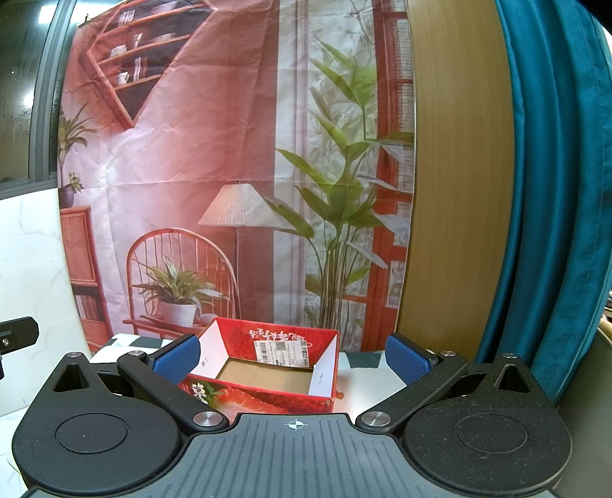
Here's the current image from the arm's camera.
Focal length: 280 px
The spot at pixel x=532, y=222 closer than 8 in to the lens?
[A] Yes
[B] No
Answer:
B
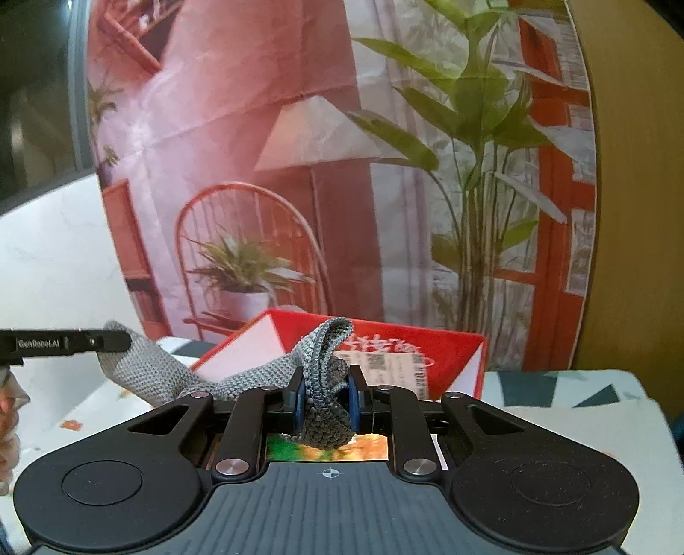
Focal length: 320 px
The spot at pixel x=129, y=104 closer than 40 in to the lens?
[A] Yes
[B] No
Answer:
A
